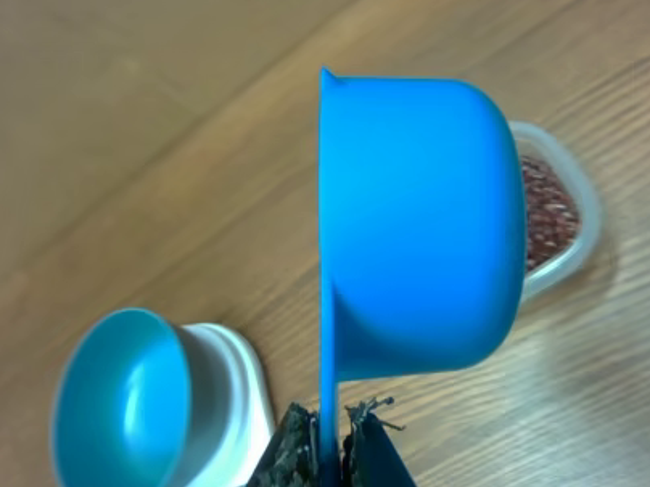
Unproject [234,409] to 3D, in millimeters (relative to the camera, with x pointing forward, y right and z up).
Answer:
(443, -76, -140)

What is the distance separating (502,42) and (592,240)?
0.228m

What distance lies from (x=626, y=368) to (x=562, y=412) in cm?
5.0

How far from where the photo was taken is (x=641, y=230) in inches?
13.68

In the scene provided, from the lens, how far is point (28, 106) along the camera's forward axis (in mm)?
567

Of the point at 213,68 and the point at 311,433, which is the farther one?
the point at 213,68

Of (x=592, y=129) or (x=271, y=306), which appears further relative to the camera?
(x=271, y=306)

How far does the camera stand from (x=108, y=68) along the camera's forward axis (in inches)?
21.91

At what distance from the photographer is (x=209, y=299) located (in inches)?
21.61

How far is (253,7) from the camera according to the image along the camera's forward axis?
542 mm

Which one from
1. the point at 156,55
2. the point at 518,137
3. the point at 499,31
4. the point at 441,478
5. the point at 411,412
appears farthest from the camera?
the point at 156,55

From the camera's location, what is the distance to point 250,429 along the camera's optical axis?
0.448 meters

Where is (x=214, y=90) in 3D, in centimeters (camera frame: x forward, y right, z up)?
(61.8, -12.8, 17.9)

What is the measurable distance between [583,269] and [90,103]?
52.4 cm

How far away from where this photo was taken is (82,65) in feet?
1.788

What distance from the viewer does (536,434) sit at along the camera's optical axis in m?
0.347

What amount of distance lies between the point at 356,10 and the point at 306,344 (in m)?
0.353

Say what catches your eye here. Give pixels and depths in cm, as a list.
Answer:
- blue scoop [415, 225]: 9.1 cm
